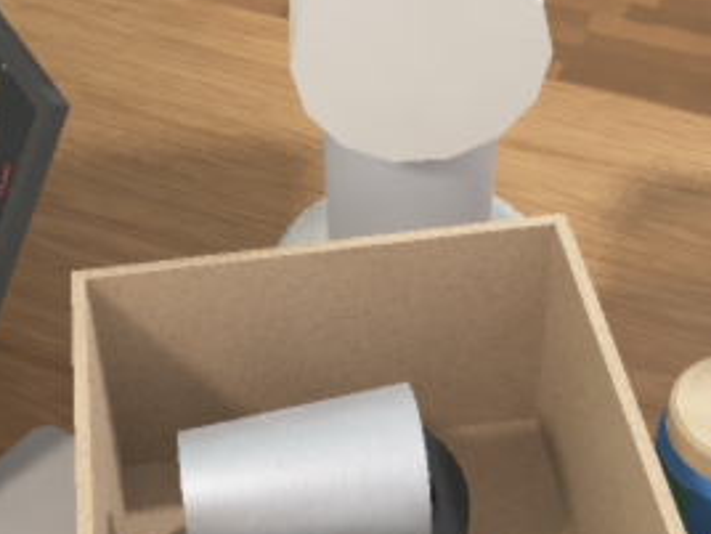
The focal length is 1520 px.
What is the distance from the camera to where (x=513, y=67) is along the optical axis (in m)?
0.60

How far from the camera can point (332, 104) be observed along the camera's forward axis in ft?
1.98

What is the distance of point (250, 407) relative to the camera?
0.67m

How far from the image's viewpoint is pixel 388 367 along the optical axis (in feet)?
2.17

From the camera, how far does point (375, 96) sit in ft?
1.98

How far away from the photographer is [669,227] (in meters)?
0.80

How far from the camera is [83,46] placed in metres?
0.93
